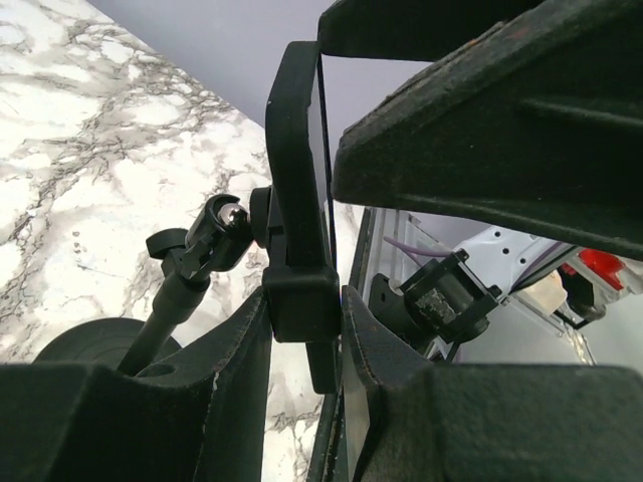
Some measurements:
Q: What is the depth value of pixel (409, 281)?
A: 0.429 m
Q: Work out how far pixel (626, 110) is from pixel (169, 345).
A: 0.332 m
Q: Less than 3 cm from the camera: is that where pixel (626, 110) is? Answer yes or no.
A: No
